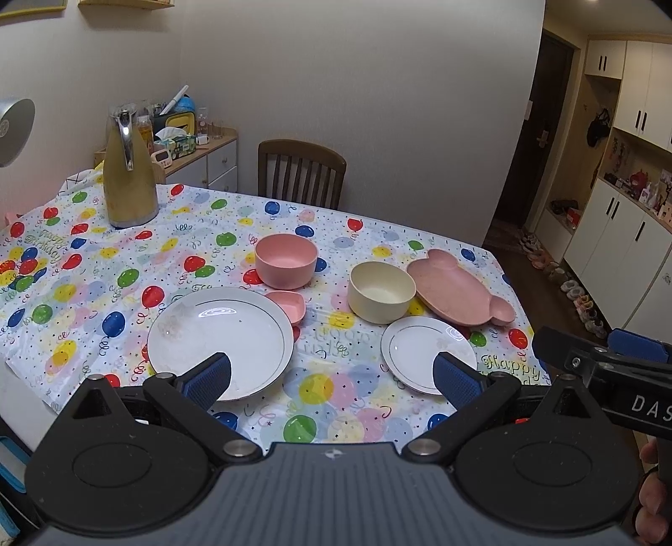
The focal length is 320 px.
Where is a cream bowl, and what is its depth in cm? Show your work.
Pixel: (381, 290)
Endpoints: (349, 277), (407, 307)
Span in pixels = sqrt((407 - 349)^2 + (307 - 277)^2) = 65 px
Actual span: about 10.9 cm
Distance = focal length * actual span / span in pixels = 320 * 10.9 / 65 = 53.7 cm
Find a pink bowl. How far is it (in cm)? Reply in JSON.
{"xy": [288, 251], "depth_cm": 58.5}
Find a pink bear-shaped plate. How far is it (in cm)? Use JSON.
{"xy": [446, 287], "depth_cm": 60.8}
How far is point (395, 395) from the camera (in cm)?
39.7
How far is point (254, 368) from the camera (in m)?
0.39
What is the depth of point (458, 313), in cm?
54.9
